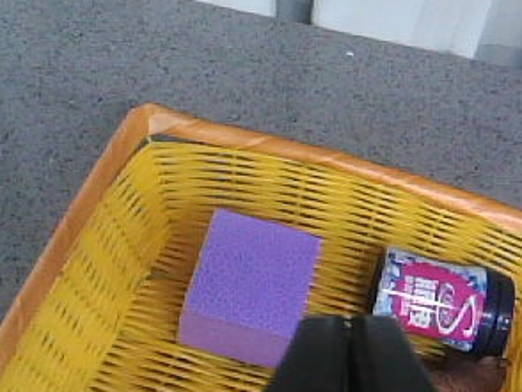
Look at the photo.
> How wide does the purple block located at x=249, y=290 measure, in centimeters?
5.8 centimeters or so.
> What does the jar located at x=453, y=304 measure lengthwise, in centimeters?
Probably 7.9 centimeters.
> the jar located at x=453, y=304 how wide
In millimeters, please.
Roughly 44 millimeters.
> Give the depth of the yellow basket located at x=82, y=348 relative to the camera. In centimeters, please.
That's 45.6 centimeters.
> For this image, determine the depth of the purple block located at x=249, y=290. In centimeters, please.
44.9 centimeters, roughly.
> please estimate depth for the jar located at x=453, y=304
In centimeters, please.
48.6 centimeters or so.
